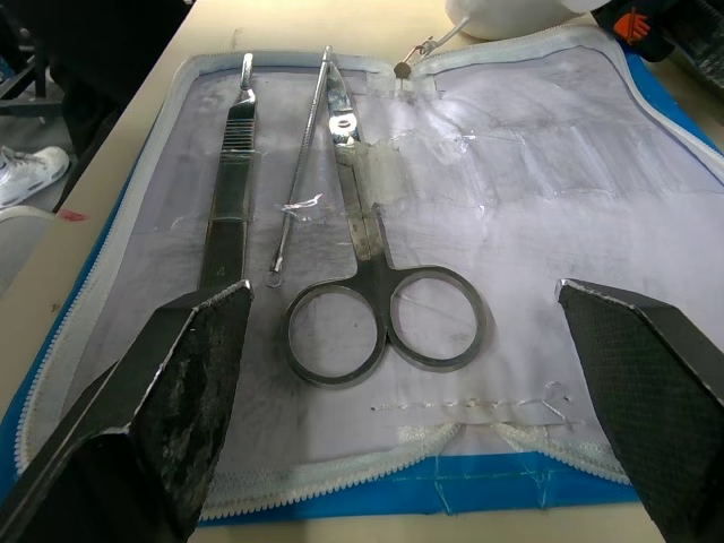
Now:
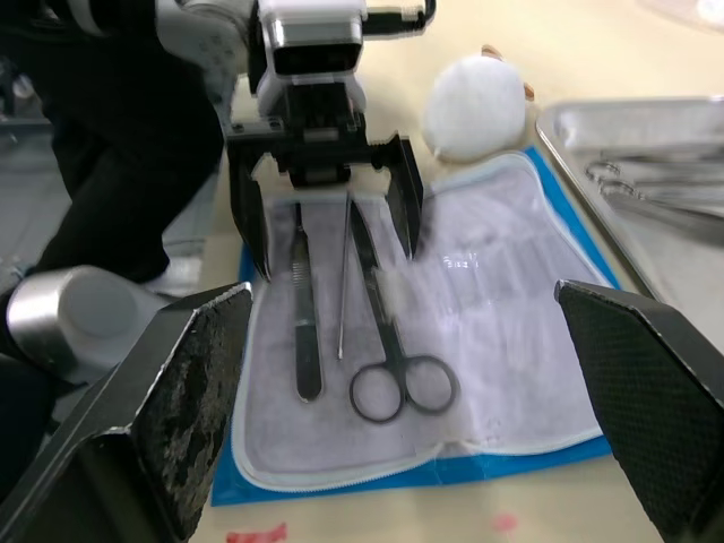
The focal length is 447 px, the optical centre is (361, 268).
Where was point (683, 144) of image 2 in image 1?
out of view
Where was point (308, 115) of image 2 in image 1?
out of view
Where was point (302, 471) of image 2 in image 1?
hidden
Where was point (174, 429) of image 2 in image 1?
on the gripper
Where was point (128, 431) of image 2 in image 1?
on the gripper
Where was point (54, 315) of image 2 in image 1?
out of view
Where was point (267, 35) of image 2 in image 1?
out of view
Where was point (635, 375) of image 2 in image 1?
on the gripper
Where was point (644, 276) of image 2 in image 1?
out of view
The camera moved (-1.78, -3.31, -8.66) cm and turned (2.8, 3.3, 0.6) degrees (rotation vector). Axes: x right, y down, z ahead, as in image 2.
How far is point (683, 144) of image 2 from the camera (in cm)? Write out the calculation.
Same point in image 1: out of view, so can't triangulate
Depth by eye: about 33.6 cm
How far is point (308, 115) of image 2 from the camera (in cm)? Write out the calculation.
Same point in image 1: out of view, so can't triangulate
Depth by eye: about 24.4 cm
